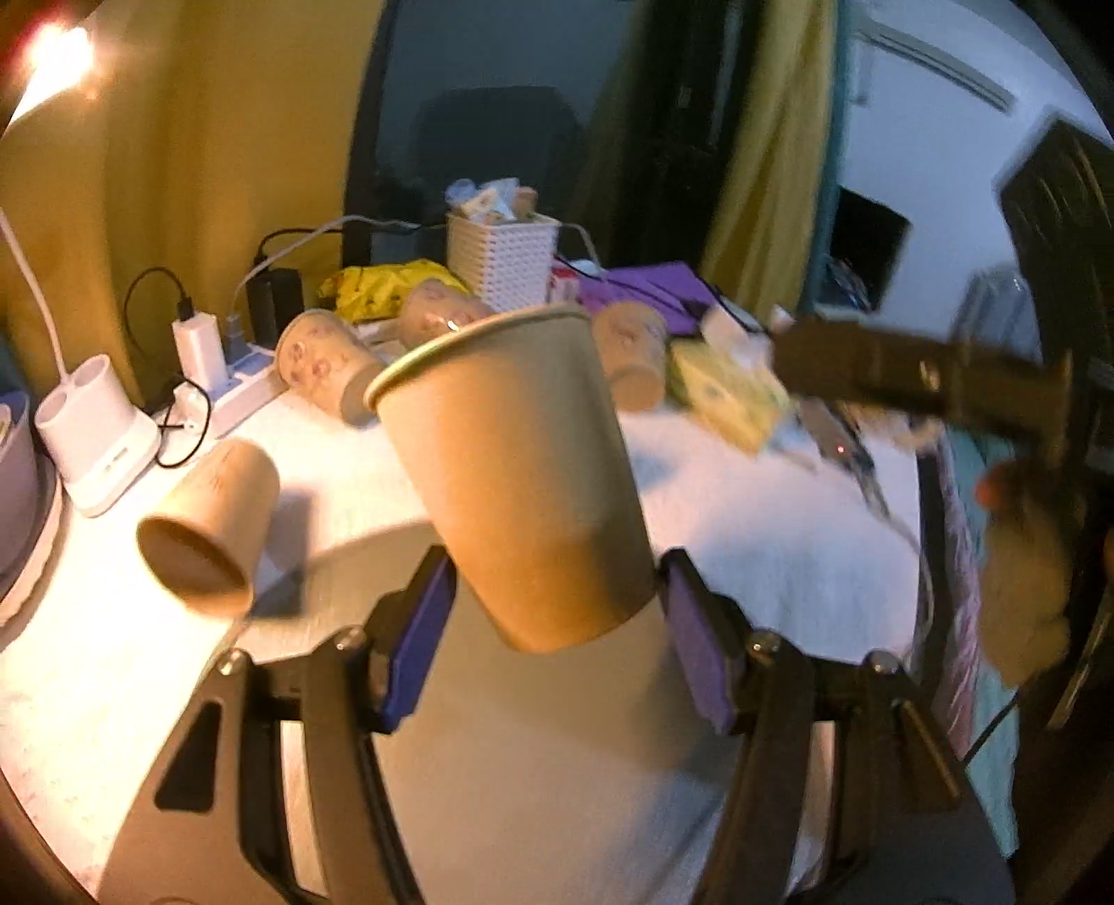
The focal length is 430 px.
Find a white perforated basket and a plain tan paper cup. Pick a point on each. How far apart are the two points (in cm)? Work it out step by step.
White perforated basket: at (505, 262), depth ≈ 42.0 cm
Plain tan paper cup: at (500, 422), depth ≈ 8.5 cm
Difference in the image plane ≈ 20.1 cm
Depth difference = 42.0 − 8.5 = 33.5 cm
Total distance = √(difference in the image plane² + depth difference²) = √(20.1² + 33.5²) = 39.1 cm
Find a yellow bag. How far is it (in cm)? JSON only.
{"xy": [369, 294], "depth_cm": 36.0}
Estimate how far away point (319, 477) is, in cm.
25.4
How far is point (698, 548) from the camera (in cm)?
26.0
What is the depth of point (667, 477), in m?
0.308
